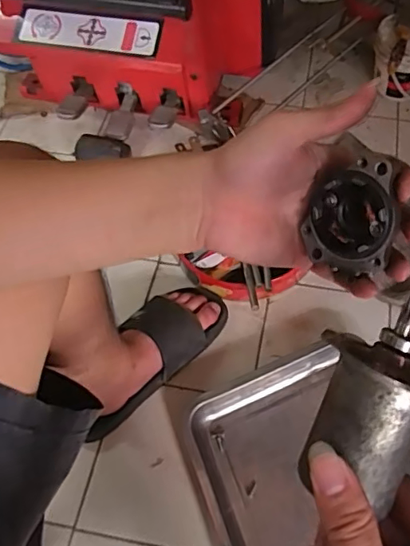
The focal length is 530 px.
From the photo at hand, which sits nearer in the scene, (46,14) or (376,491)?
(376,491)

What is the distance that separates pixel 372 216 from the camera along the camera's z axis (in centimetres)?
30.0

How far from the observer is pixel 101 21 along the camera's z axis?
838mm

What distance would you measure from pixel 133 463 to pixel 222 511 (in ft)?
0.45

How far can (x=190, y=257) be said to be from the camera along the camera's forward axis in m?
0.84

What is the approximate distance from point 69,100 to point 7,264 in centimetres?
76.7

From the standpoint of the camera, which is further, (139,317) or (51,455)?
(139,317)

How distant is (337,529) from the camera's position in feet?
0.79

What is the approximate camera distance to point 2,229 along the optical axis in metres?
0.32

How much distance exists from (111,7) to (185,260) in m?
0.41

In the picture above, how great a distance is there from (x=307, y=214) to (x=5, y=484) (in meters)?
0.30

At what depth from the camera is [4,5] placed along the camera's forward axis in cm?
85.9

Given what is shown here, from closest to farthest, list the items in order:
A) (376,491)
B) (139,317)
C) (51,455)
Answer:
(376,491) → (51,455) → (139,317)

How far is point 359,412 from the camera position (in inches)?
10.03

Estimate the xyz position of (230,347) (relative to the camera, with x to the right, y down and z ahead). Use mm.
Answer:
(44, 110, 843)

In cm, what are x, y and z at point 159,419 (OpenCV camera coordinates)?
(-6.1, 20.6, 81.7)

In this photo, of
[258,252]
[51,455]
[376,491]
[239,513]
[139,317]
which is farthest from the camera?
[139,317]

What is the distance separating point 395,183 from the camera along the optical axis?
0.989 feet

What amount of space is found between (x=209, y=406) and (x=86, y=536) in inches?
8.61

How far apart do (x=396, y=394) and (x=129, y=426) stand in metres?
0.62

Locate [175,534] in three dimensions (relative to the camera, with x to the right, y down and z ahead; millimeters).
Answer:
(-33, 334, 756)

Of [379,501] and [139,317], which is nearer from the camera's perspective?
[379,501]

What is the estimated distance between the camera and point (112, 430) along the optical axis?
0.81 meters
